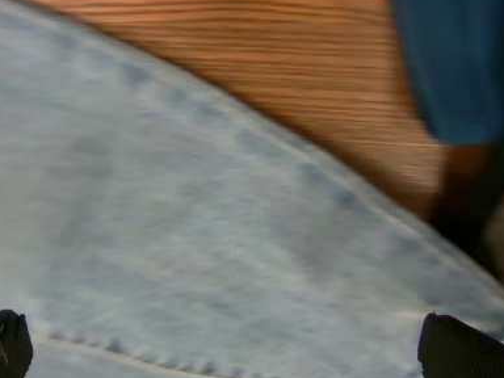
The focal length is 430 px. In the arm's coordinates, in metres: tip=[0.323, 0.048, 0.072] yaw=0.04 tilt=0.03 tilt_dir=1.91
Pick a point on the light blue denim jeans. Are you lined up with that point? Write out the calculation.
Light blue denim jeans: at (49, 183)
Spot straight below the gripper: (227, 182)
Error right in the image ≈ -0.074 m
Error up in the image ≈ -0.002 m
Image right, in the arm's axes = (cos(yaw), sin(yaw)) = (cos(0.04), sin(0.04)) = (0.999, 0.040)
Image up, in the arm's axes = (-sin(yaw), cos(yaw)) = (-0.040, 0.999)
Move = error right · image right + error up · image up = -0.074 · (0.999, 0.040) + (-0.002) · (-0.040, 0.999) = (-0.074, -0.005) m
New position = tip + move = (0.323, 0.048) + (-0.074, -0.005) = (0.249, 0.043) m
Distance to move = √((-0.074)² + (-0.005)²) = 0.074 m
Lined up (within 0.02 m)? 0.074 ≥ 0.02, so no
